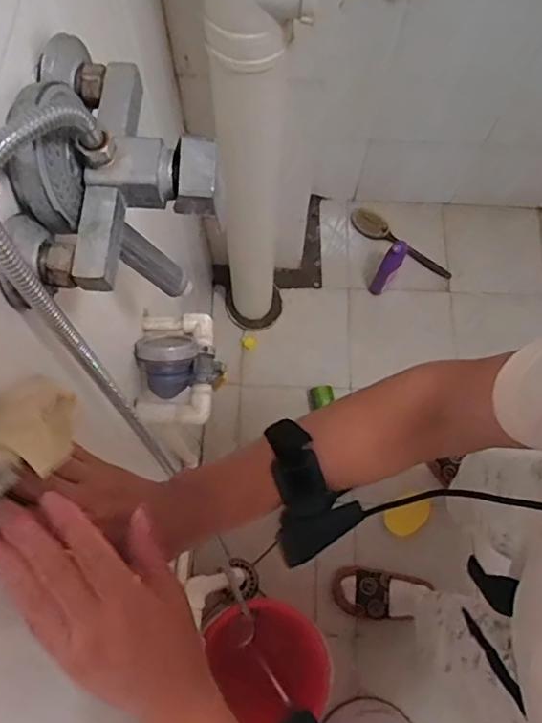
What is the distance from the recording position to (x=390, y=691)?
4.193 feet

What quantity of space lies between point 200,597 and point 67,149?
99.7cm

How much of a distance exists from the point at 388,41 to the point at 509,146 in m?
0.60

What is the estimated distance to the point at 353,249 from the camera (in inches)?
69.56

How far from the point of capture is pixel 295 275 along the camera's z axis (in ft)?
5.28

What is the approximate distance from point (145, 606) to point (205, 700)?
0.230 ft

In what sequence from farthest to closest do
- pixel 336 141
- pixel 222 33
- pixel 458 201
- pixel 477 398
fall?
pixel 458 201, pixel 336 141, pixel 222 33, pixel 477 398

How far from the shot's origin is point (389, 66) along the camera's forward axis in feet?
4.19

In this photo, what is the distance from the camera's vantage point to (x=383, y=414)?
43.1 cm

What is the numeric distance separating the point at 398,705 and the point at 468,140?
148.9cm

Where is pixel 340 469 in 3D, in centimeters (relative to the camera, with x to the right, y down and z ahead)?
(5.7, 8.7, 44.5)

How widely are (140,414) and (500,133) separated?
138.8cm

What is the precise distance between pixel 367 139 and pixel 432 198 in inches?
15.52

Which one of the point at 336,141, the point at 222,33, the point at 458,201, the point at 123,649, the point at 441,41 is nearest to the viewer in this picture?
the point at 123,649

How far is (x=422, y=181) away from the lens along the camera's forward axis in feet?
5.62

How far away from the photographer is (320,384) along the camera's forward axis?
152.4cm

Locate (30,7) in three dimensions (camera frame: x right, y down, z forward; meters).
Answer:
(-0.160, -0.236, 0.350)

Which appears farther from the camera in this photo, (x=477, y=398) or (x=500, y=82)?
(x=500, y=82)

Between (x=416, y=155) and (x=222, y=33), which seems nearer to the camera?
(x=222, y=33)

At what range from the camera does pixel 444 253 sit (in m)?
1.70

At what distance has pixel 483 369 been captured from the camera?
15.76 inches

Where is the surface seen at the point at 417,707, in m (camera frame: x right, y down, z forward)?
(0.331, 0.778, 1.265)

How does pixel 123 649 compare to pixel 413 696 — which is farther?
pixel 413 696
